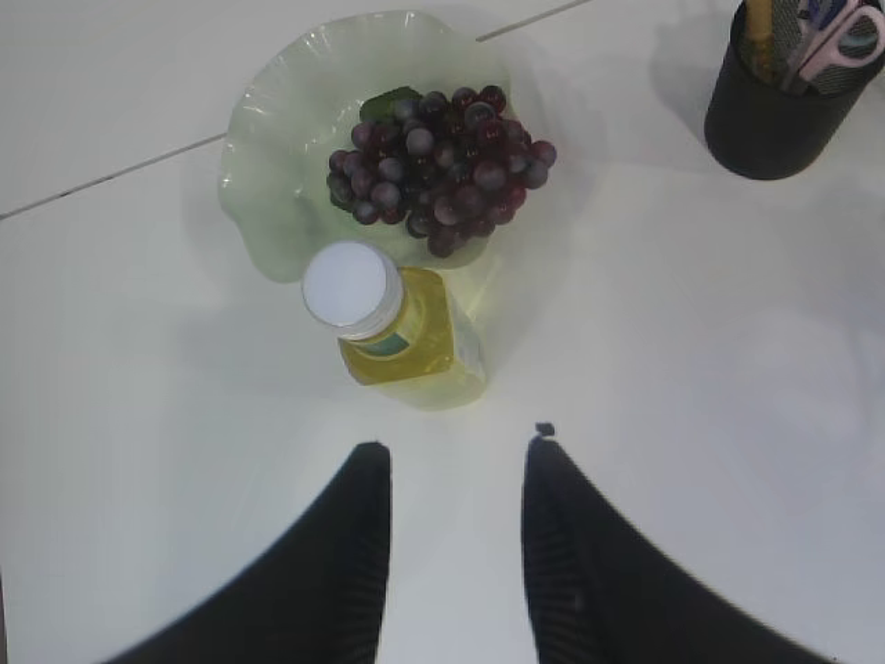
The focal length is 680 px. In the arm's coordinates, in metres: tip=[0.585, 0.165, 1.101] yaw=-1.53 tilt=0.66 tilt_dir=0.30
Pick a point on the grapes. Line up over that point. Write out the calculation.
Grapes: at (443, 169)
Going straight down, the gripper lands at: (552, 502)
Gap right in the picture ≈ -0.060 m
Gap up in the picture ≈ 0.206 m
Picture right, in the arm's axes = (cos(yaw), sin(yaw)) = (cos(-1.53), sin(-1.53)) = (0.041, -0.999)
Picture up, in the arm's axes = (-sin(yaw), cos(yaw)) = (0.999, 0.041)
Move = gap right · picture right + gap up · picture up = -0.060 · (0.041, -0.999) + 0.206 · (0.999, 0.041) = (0.203, 0.068) m
Goal = tip + move = (0.585, 0.165) + (0.203, 0.068) = (0.788, 0.233) m
Distance to move = √(0.203² + 0.068²) = 0.214 m
Lined up before the move (within 0.02 m)? 0.214 ≥ 0.02, so no
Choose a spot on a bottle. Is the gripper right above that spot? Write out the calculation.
Bottle: at (403, 339)
Going straight down, the gripper lands at: (552, 502)
Gap right in the picture ≈ -0.060 m
Gap up in the picture ≈ 0.074 m
Picture right, in the arm's axes = (cos(yaw), sin(yaw)) = (cos(-1.53), sin(-1.53)) = (0.041, -0.999)
Picture up, in the arm's axes = (-sin(yaw), cos(yaw)) = (0.999, 0.041)
Move = gap right · picture right + gap up · picture up = -0.060 · (0.041, -0.999) + 0.074 · (0.999, 0.041) = (0.071, 0.063) m
Goal = tip + move = (0.585, 0.165) + (0.071, 0.063) = (0.656, 0.228) m
Distance to move = √(0.071² + 0.063²) = 0.095 m
Lined up (within 0.02 m)? 0.095 ≥ 0.02, so no
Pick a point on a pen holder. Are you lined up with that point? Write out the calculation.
Pen holder: at (775, 112)
Going straight down, the gripper lands at: (552, 502)
Gap right in the picture ≈ 0.136 m
Gap up in the picture ≈ 0.215 m
Picture right, in the arm's axes = (cos(yaw), sin(yaw)) = (cos(-1.53), sin(-1.53)) = (0.041, -0.999)
Picture up, in the arm's axes = (-sin(yaw), cos(yaw)) = (0.999, 0.041)
Move = gap right · picture right + gap up · picture up = 0.136 · (0.041, -0.999) + 0.215 · (0.999, 0.041) = (0.220, -0.127) m
Goal = tip + move = (0.585, 0.165) + (0.220, -0.127) = (0.805, 0.038) m
Distance to move = √(0.220² + (-0.127)²) = 0.254 m
Lined up (within 0.02 m)? 0.254 ≥ 0.02, so no
